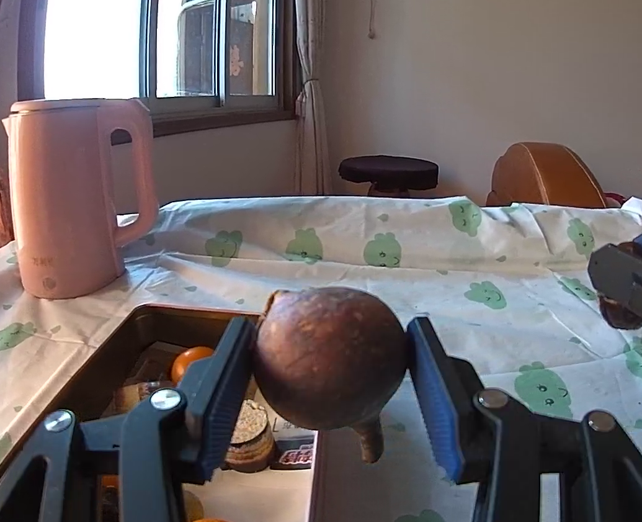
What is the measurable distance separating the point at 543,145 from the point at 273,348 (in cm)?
167.7

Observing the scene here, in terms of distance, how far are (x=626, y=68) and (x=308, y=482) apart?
114.14 inches

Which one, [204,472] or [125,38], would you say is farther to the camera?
[125,38]

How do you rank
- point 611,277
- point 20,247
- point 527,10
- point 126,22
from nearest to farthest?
point 611,277
point 20,247
point 126,22
point 527,10

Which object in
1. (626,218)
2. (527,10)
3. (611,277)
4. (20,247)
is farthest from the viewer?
(527,10)

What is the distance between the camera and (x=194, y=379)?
0.089 metres

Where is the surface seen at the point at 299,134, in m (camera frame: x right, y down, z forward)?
(-0.139, -0.813, 2.353)

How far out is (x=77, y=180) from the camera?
1.102 ft

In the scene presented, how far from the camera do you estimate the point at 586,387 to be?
0.229 metres

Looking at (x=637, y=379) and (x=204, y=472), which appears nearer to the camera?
(x=204, y=472)

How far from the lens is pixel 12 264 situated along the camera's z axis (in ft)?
1.202

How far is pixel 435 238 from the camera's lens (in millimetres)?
449

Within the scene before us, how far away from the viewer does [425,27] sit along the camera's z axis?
83.14 inches

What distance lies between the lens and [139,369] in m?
0.260

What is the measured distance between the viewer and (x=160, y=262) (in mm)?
428

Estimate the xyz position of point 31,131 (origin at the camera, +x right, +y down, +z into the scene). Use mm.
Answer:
(-298, -124, 287)

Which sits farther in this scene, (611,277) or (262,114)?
(262,114)

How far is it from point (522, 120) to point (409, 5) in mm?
1086

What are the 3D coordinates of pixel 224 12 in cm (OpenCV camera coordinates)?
(-49.3, -122.8, 156.0)

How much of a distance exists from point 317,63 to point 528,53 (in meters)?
1.409

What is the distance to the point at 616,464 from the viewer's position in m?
0.050

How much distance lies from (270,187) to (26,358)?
79.40 inches

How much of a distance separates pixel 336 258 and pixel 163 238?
0.220 metres
